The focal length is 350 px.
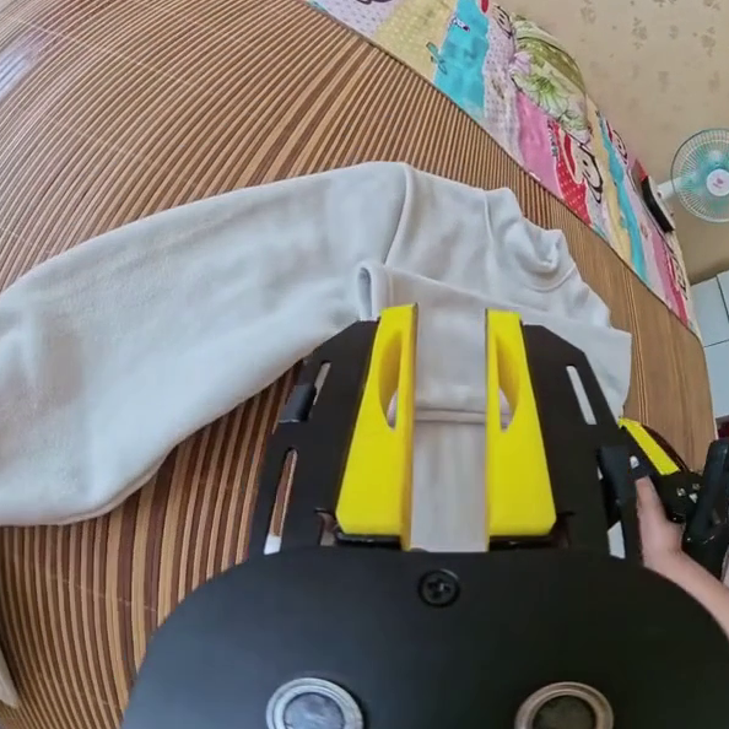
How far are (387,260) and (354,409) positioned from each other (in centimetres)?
17.6

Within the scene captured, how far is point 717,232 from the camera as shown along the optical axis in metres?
0.936

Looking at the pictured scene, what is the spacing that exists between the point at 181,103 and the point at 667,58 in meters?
1.227

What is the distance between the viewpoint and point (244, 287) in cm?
20.2

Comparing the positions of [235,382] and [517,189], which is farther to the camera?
[517,189]

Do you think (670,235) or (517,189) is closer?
(517,189)

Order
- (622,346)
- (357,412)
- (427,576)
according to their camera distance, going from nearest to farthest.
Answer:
(427,576), (357,412), (622,346)

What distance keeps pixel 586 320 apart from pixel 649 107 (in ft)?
3.307

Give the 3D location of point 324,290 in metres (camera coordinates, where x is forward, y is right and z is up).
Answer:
(0.219, -0.026, 0.046)

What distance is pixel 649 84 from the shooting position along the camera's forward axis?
0.566 meters

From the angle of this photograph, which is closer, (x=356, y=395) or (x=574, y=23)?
(x=356, y=395)

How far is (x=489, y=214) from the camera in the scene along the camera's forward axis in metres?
0.310

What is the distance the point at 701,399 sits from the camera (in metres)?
0.619

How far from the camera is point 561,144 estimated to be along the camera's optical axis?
517 mm

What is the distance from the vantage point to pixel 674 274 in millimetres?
709

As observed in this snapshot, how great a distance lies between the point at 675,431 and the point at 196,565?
77.7 centimetres

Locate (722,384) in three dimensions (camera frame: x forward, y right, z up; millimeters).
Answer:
(1057, 1670, -168)

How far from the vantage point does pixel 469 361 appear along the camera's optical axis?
26.9 centimetres

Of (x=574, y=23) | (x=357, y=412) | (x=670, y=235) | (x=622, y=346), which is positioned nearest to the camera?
(x=357, y=412)

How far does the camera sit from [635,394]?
43.3 cm

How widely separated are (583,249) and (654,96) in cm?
85.5

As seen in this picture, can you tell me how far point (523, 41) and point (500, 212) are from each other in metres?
0.673

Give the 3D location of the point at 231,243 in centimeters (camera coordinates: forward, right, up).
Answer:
(20.6, -8.7, 7.2)
